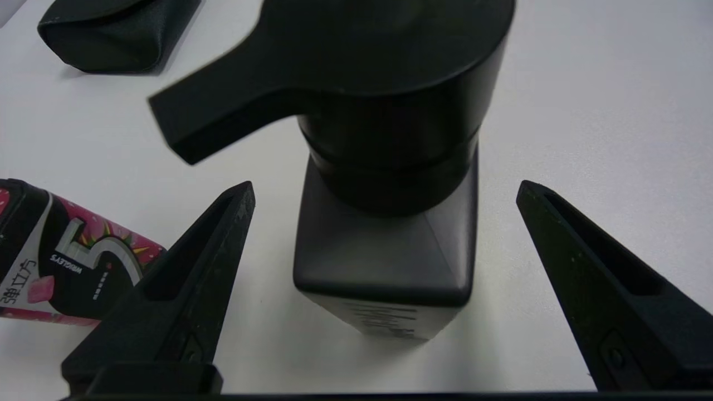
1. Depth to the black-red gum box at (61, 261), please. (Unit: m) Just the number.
0.128
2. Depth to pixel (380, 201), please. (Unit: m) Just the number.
0.070
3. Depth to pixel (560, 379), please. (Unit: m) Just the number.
0.138
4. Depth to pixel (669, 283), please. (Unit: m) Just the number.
0.077
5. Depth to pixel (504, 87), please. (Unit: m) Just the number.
0.197
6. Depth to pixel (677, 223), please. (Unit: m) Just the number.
0.153
